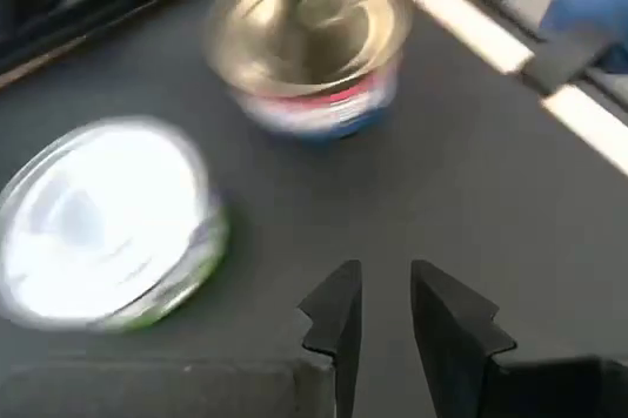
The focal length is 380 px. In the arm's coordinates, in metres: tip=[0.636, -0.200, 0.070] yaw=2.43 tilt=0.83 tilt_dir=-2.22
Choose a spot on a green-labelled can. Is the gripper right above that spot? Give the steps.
Green-labelled can: pixel (97, 229)
Spot straight below the gripper: (387, 323)
Error right in the picture ≈ -0.112 m
Error up in the picture ≈ 0.030 m
Picture right, in the arm's axes = (cos(yaw), sin(yaw)) = (cos(2.43), sin(2.43)) = (-0.757, 0.653)
Picture up, in the arm's axes = (-sin(yaw), cos(yaw)) = (-0.653, -0.757)
Move = error right * picture right + error up * picture up = -0.112 * (-0.757, 0.653) + 0.030 * (-0.653, -0.757) = (0.065, -0.096) m
New position = tip + move = (0.636, -0.200) + (0.065, -0.096) = (0.701, -0.296) m
Distance to move = sqrt(0.065^2 + (-0.096)^2) = 0.116 m
Lined up (within 0.02 m)? 0.116 >= 0.02, so no
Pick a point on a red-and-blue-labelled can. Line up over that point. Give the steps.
Red-and-blue-labelled can: pixel (308, 59)
Spot straight below the gripper: (387, 323)
Error right in the picture ≈ -0.026 m
Error up in the picture ≈ 0.093 m
Picture right, in the arm's axes = (cos(yaw), sin(yaw)) = (cos(2.43), sin(2.43)) = (-0.757, 0.653)
Picture up, in the arm's axes = (-sin(yaw), cos(yaw)) = (-0.653, -0.757)
Move = error right * picture right + error up * picture up = -0.026 * (-0.757, 0.653) + 0.093 * (-0.653, -0.757) = (-0.041, -0.087) m
New position = tip + move = (0.636, -0.200) + (-0.041, -0.087) = (0.595, -0.287) m
Distance to move = sqrt((-0.041)^2 + (-0.087)^2) = 0.096 m
Lined up already (within 0.02 m)? 0.096 >= 0.02, so no
